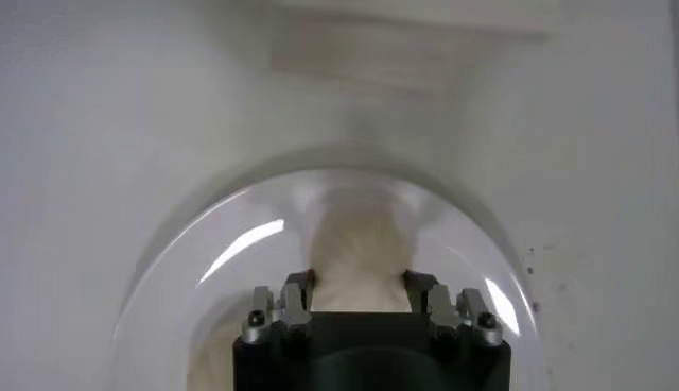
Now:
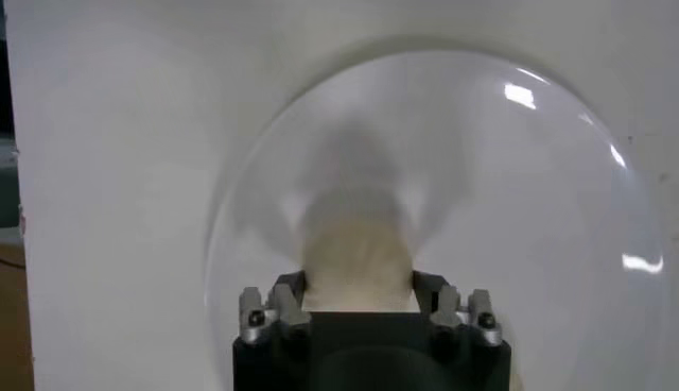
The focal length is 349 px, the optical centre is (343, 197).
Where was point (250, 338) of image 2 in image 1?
on the gripper
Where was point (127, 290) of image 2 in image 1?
[43, 358]
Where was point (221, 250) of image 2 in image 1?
[129, 329]
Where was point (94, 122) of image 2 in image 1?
[31, 203]
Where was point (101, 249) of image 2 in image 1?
[22, 318]
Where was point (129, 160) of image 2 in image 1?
[60, 239]
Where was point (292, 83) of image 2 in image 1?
[212, 178]
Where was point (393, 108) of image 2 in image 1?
[293, 211]
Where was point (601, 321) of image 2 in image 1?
out of view
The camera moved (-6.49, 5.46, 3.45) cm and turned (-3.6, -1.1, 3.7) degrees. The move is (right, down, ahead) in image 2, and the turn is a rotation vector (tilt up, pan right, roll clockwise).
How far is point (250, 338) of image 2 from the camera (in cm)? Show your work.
In image 1: it moves with the camera, so can't triangulate
Depth by eye ~ 14.1 cm
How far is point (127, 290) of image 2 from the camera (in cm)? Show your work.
In image 1: (43, 358)
Lens distortion: small
With the camera's turn undone = (43, 358) rotated by (3.6, 1.1, -3.7) degrees = (72, 348)
Shift in y = 348 - 290 = 58 px
Pixels from centre = 348 - 197 = 151 px
Depth = (focal length * move down - pixels from centre * move ahead) / shift = (349 * 5.46 - 151 * 3.45) / 58 = (1905.54 - 520.95) / 58 = 1384.59 / 58 = 23.9 cm
